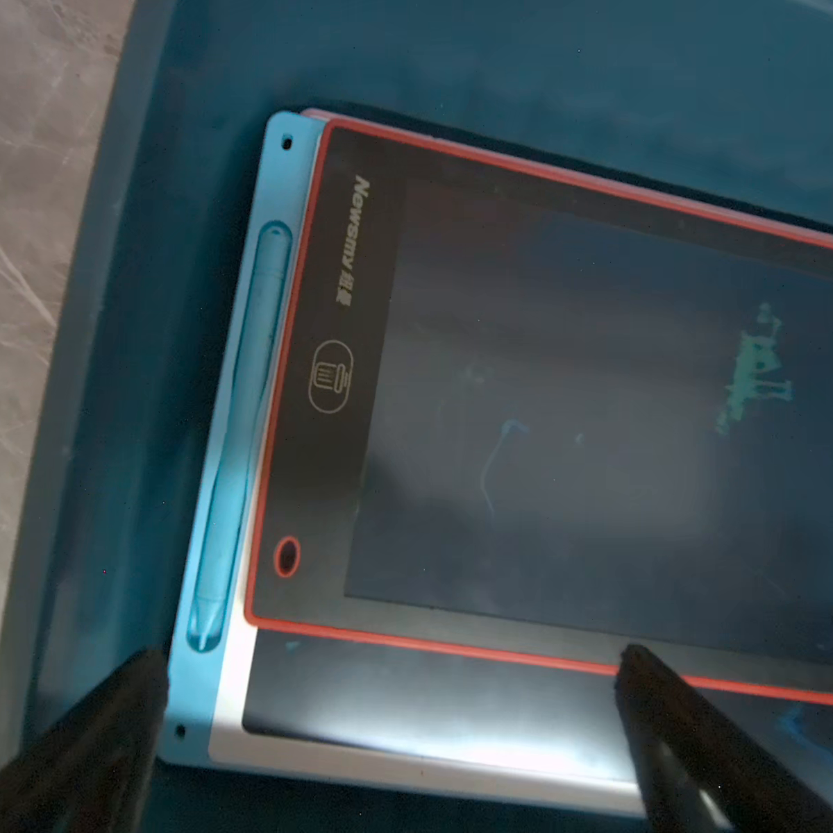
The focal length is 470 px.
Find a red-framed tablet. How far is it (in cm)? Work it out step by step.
Pixel: (609, 411)
Edge pixels: (569, 668), (641, 189)
Apparent span = √((641 - 569)² + (668 - 189)²) = 484 px
Physical span ≈ 14.9 cm
Depth = focal length · physical span / apparent span = 470 · 14.9 / 484 = 14.5 cm
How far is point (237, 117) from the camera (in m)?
0.137
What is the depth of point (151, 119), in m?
0.096
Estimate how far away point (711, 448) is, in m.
0.156
